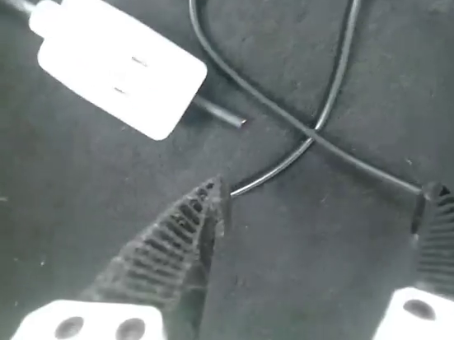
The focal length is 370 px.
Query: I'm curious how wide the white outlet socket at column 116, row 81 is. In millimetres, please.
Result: 33 mm
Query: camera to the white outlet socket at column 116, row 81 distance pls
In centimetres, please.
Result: 13.0 cm
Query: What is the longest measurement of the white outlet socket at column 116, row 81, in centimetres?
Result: 6.5 cm
